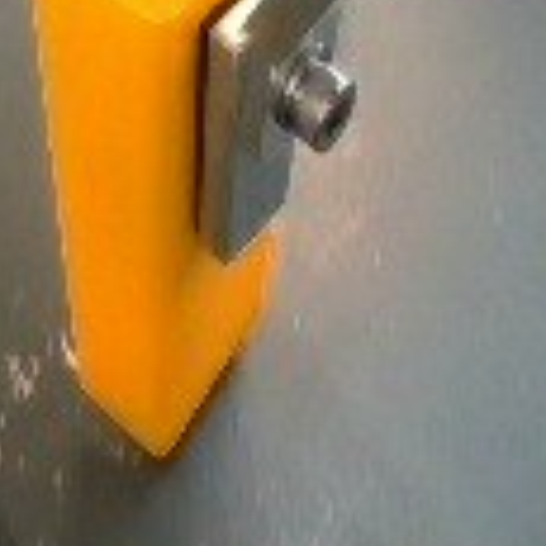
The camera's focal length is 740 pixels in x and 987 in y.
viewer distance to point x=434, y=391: 8.6 in
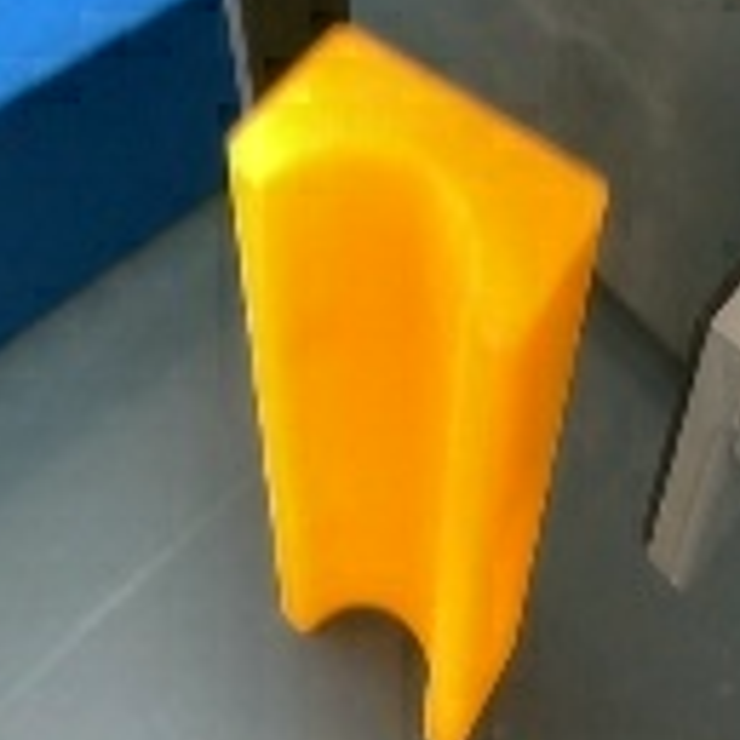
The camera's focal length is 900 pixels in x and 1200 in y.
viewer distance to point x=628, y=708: 7.6 in
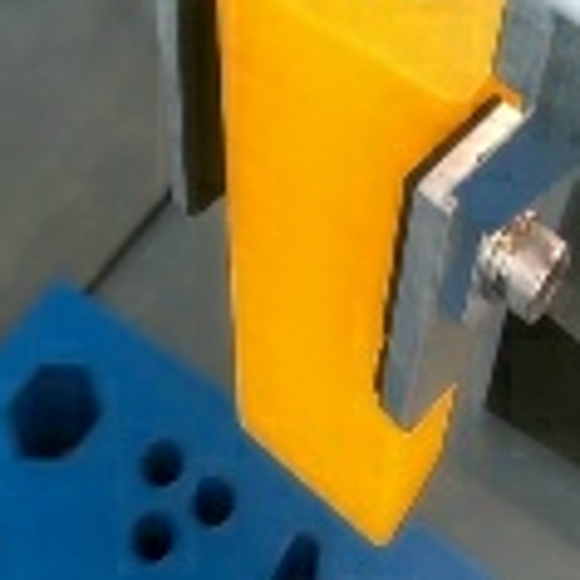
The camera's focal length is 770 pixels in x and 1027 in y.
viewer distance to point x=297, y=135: 5.7 in
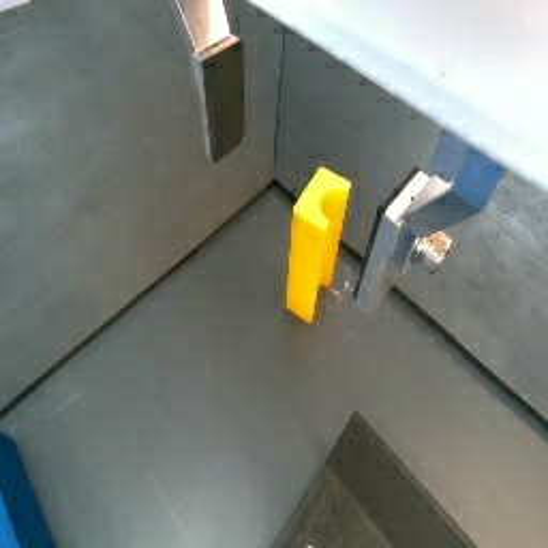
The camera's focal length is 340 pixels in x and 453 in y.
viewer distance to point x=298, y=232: 10.4 in
